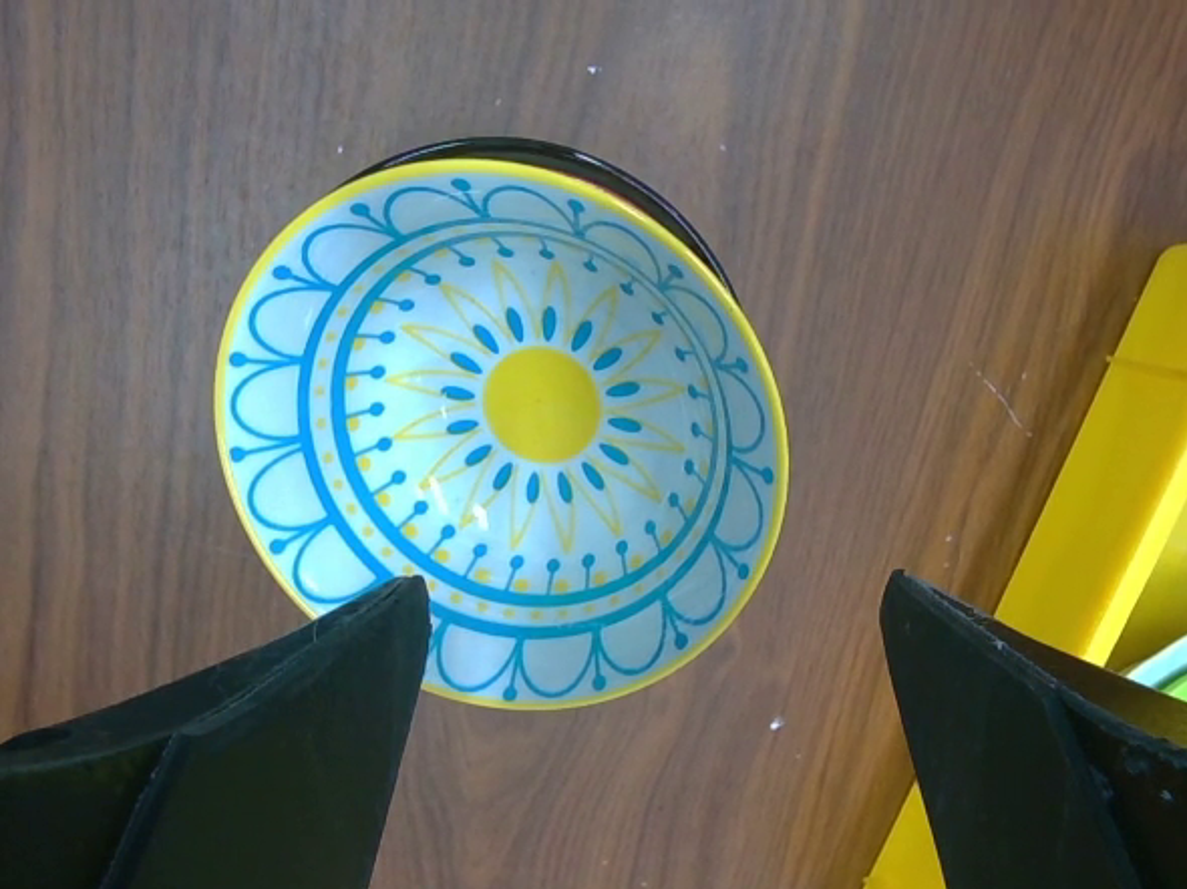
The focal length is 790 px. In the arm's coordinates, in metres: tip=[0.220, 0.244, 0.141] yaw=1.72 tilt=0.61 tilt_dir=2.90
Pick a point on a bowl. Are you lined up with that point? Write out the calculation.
Bowl: pixel (493, 387)
Spot straight below the gripper: (588, 486)
Offset right in the picture ~ -0.022 m
Offset up in the picture ~ 0.027 m
Picture right, in the arm's axes = (cos(yaw), sin(yaw)) = (cos(1.72), sin(1.72)) = (-0.149, 0.989)
Picture up, in the arm's axes = (-sin(yaw), cos(yaw)) = (-0.989, -0.149)
Move = offset right * picture right + offset up * picture up = -0.022 * (-0.149, 0.989) + 0.027 * (-0.989, -0.149) = (-0.023, -0.026) m
Target = tip + move = (0.220, 0.244) + (-0.023, -0.026) = (0.197, 0.218) m
Length of the move = sqrt((-0.023)**2 + (-0.026)**2) = 0.035 m
Lined up (within 0.02 m)? 0.035 >= 0.02, so no
